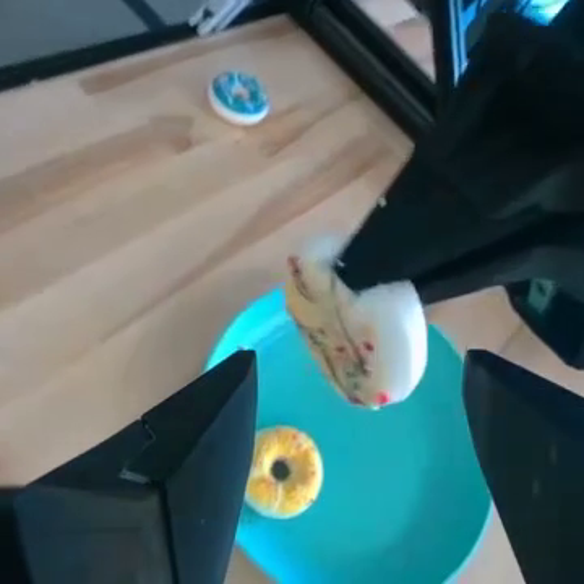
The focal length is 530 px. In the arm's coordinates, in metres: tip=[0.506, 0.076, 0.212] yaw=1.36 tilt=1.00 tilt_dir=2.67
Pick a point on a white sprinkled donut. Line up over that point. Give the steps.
White sprinkled donut: pixel (359, 334)
Spot straight below the gripper: (190, 538)
Error right in the picture ≈ 0.004 m
Error up in the picture ≈ 0.019 m
Picture right, in the arm's axes = (cos(yaw), sin(yaw)) = (cos(1.36), sin(1.36)) = (0.209, 0.978)
Picture up, in the arm's axes = (-sin(yaw), cos(yaw)) = (-0.978, 0.209)
Move = error right · picture right + error up · picture up = 0.004 · (0.209, 0.978) + 0.019 · (-0.978, 0.209) = (-0.018, 0.008) m
Target = tip + move = (0.506, 0.076) + (-0.018, 0.008) = (0.488, 0.084) m
Distance to move = √((-0.018)² + 0.008²) = 0.01970 m
Lined up before moving (within 0.02 m)? 0.01970 < 0.02, so yes
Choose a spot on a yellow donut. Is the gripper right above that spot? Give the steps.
Yellow donut: pixel (281, 468)
Spot straight below the gripper: (190, 538)
Error right in the picture ≈ 0.043 m
Error up in the picture ≈ 0.038 m
Picture right, in the arm's axes = (cos(yaw), sin(yaw)) = (cos(1.36), sin(1.36)) = (0.209, 0.978)
Picture up, in the arm's axes = (-sin(yaw), cos(yaw)) = (-0.978, 0.209)
Move = error right · picture right + error up · picture up = 0.043 · (0.209, 0.978) + 0.038 · (-0.978, 0.209) = (-0.028, 0.050) m
Target = tip + move = (0.506, 0.076) + (-0.028, 0.050) = (0.478, 0.126) m
Distance to move = √((-0.028)² + 0.050²) = 0.057 m
Lined up (within 0.02 m)? 0.057 ≥ 0.02, so no
